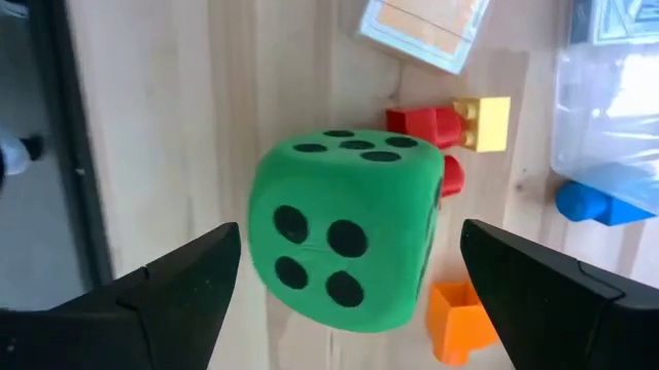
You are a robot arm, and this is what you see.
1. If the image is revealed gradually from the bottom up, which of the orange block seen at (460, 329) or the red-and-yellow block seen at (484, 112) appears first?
the orange block
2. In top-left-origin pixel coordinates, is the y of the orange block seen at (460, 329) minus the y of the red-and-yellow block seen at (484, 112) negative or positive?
positive
